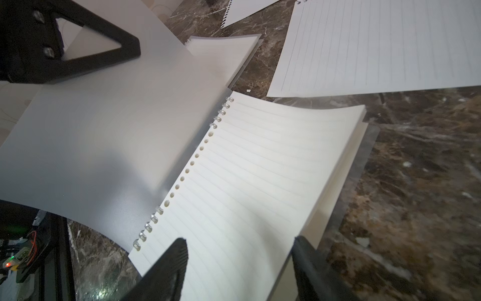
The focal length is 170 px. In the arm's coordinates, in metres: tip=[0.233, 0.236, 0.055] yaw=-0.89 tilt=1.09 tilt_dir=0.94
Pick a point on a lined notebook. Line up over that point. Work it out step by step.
Lined notebook: at (239, 202)
Where the gripper would land: (264, 250)
Offset right in the picture ≈ -0.018 m
Offset up in the picture ≈ 0.035 m
Picture right, in the arm's axes = (cos(yaw), sin(yaw)) = (cos(-0.89), sin(-0.89)) = (0.629, -0.777)
Picture up, in the arm's axes = (-sin(yaw), cos(yaw)) = (0.777, 0.629)
Move = offset right × picture right + offset up × picture up = -0.018 × (0.629, -0.777) + 0.035 × (0.777, 0.629) = (0.016, 0.036) m
Goal = tip + move = (0.233, 0.236) + (0.016, 0.036) = (0.249, 0.272) m
Distance to move = √(0.016² + 0.036²) = 0.039 m
Lined up to begin with (within 0.02 m)? 0.039 ≥ 0.02, so no
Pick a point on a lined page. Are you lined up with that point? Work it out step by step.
Lined page: at (359, 46)
Where the gripper would land: (264, 250)
Offset right in the picture ≈ 0.117 m
Offset up in the picture ≈ 0.169 m
Picture right, in the arm's axes = (cos(yaw), sin(yaw)) = (cos(-0.89), sin(-0.89)) = (0.629, -0.777)
Picture up, in the arm's axes = (-sin(yaw), cos(yaw)) = (0.777, 0.629)
Move = offset right × picture right + offset up × picture up = 0.117 × (0.629, -0.777) + 0.169 × (0.777, 0.629) = (0.205, 0.015) m
Goal = tip + move = (0.233, 0.236) + (0.205, 0.015) = (0.438, 0.251) m
Distance to move = √(0.205² + 0.015²) = 0.206 m
Lined up (within 0.02 m)? 0.206 ≥ 0.02, so no
